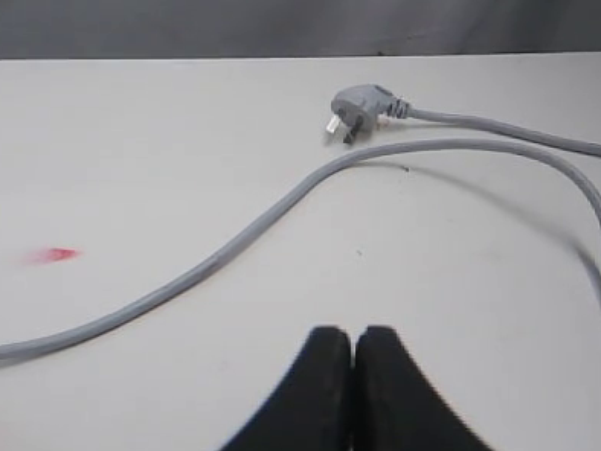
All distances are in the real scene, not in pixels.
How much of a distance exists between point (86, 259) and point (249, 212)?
102 millimetres

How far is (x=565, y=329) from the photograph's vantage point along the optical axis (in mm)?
391

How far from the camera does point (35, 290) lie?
0.429 m

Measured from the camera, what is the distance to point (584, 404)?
0.352 meters

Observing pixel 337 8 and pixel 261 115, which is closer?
pixel 261 115

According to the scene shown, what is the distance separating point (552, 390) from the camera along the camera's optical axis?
1.179 feet

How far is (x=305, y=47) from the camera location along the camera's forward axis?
96.4 centimetres

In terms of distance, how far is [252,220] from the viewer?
18.76 inches

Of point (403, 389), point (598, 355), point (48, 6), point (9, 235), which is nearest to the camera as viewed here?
point (403, 389)

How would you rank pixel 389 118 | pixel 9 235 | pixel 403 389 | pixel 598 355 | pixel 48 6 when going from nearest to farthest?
pixel 403 389 < pixel 598 355 < pixel 9 235 < pixel 389 118 < pixel 48 6

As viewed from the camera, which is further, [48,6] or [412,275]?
[48,6]

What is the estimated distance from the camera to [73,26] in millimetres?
942

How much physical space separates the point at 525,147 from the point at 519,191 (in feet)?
0.171

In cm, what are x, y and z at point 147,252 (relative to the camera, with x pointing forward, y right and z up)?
(45.3, -9.1, -1.6)

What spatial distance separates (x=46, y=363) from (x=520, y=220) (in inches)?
11.28

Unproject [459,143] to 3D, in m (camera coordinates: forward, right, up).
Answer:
(0.537, 0.115, 0.059)

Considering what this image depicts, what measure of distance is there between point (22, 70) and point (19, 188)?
0.191 metres

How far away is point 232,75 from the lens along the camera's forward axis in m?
0.647

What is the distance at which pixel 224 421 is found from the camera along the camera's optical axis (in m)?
0.352

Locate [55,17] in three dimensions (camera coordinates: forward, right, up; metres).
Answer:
(0.935, -0.298, 0.255)

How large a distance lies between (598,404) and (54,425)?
9.93 inches

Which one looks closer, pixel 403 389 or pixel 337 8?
pixel 403 389

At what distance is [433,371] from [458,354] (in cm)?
1.7
